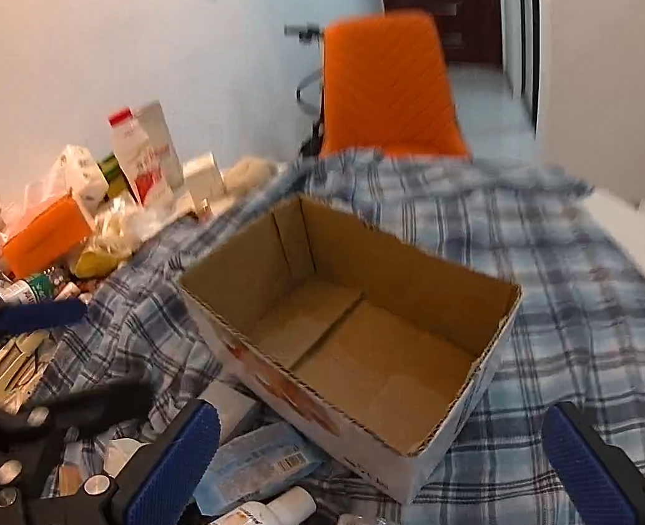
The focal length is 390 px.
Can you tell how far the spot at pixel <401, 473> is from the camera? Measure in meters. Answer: ~0.165 m
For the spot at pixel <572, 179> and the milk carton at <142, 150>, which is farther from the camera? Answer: the milk carton at <142, 150>
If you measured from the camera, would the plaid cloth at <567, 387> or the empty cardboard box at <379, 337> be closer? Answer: the plaid cloth
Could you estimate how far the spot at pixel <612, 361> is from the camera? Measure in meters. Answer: ~0.241 m
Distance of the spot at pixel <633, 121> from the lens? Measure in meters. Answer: ~1.104 m
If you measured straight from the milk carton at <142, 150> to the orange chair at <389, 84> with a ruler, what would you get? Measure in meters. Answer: ~0.815 m
